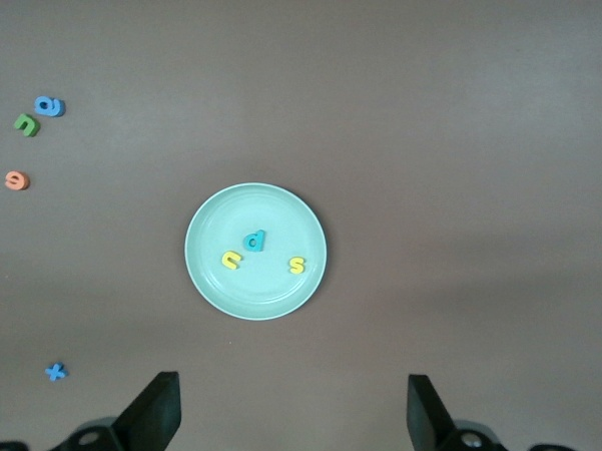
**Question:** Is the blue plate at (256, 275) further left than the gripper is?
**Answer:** yep

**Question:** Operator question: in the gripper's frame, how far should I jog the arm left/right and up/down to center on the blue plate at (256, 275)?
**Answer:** Move 83 millimetres left and 36 millimetres down.

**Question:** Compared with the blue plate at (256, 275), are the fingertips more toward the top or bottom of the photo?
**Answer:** The fingertips are nearer the bottom of the photo than the blue plate at (256, 275).

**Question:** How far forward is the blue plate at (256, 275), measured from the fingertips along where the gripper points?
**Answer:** It's 409 millimetres.

